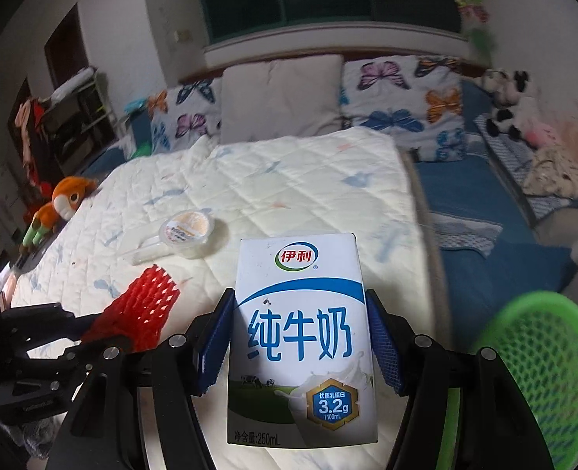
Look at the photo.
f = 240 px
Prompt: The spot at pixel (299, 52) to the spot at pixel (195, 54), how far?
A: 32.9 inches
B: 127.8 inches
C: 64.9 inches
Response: A

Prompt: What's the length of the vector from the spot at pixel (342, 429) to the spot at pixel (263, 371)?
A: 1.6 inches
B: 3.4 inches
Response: A

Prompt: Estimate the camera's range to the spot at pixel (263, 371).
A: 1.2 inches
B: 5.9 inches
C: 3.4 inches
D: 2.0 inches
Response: C

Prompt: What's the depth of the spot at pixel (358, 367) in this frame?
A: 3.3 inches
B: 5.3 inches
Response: A

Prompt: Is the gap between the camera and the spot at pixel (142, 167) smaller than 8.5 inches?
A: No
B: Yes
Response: A

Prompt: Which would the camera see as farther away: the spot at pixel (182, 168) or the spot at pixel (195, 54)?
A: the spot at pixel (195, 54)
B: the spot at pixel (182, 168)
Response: A

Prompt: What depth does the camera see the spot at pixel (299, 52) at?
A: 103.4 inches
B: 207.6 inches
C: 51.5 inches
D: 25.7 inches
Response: C

